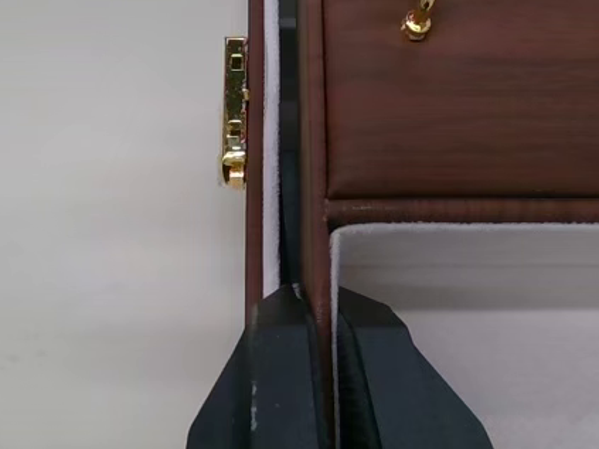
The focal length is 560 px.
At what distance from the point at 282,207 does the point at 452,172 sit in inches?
1.11

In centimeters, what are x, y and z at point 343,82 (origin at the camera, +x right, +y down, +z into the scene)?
(0.7, -2.2, 9.0)

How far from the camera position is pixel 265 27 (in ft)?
0.358

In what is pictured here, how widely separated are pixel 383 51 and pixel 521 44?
23 millimetres

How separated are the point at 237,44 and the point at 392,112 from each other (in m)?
0.052

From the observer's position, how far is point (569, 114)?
89 mm

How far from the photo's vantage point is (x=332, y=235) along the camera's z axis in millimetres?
84

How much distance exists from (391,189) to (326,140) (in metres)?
0.013

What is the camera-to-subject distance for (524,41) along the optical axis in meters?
0.093

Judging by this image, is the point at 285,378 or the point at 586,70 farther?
the point at 586,70

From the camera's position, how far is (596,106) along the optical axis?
9.0 centimetres

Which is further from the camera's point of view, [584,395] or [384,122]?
[584,395]

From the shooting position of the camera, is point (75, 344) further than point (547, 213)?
Yes

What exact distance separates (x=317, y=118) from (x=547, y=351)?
7.0 cm

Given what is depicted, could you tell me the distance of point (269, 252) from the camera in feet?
0.303

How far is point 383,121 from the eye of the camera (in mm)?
87

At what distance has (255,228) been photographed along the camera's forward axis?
0.339ft

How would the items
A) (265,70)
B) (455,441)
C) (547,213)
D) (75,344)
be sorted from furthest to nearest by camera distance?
1. (75,344)
2. (265,70)
3. (547,213)
4. (455,441)

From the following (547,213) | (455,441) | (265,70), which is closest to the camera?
(455,441)

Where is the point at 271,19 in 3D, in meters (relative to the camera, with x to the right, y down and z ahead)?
(-0.005, -0.039, 0.108)

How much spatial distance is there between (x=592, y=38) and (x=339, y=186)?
1.95 inches

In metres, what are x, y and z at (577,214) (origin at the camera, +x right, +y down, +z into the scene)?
(0.041, -0.001, 0.084)

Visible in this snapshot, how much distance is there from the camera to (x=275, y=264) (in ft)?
0.299
